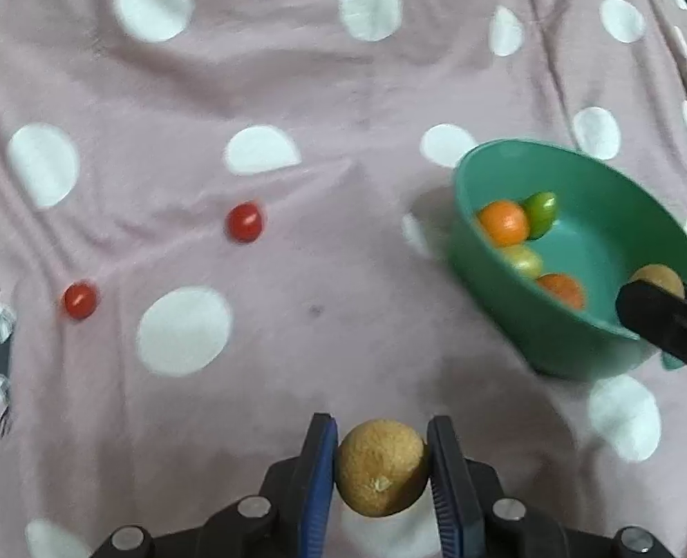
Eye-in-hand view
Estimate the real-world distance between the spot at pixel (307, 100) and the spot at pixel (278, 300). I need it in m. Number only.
0.21
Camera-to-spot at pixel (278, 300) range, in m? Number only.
0.29
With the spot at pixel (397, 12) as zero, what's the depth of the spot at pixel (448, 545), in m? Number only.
-0.29
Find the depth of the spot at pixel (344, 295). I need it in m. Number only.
0.28
